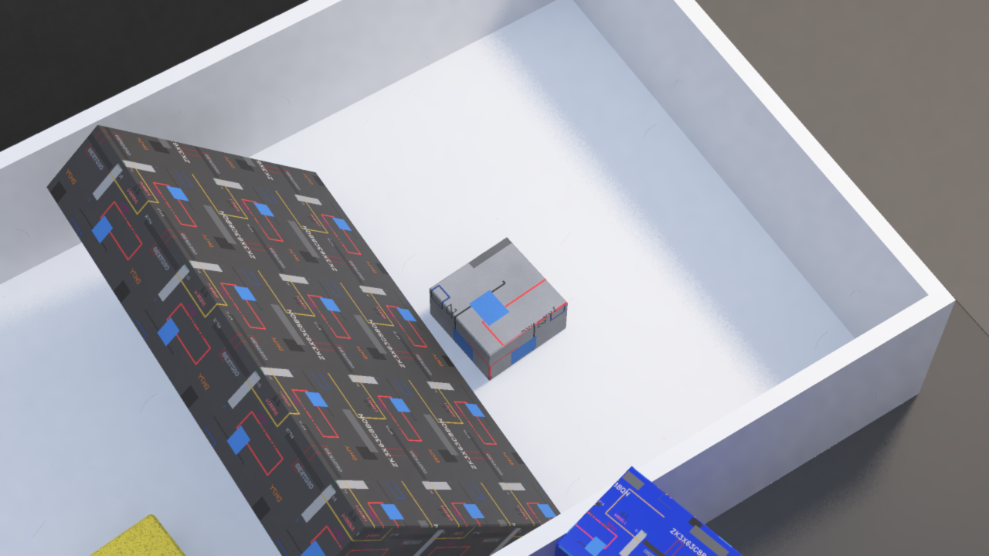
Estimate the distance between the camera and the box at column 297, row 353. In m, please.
1.18m
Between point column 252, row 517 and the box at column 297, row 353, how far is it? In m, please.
0.16m
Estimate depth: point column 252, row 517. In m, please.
1.30m
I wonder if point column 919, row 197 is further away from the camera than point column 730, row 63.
yes
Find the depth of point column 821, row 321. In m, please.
1.37m
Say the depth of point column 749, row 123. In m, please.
1.35m
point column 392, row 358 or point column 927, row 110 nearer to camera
point column 392, row 358
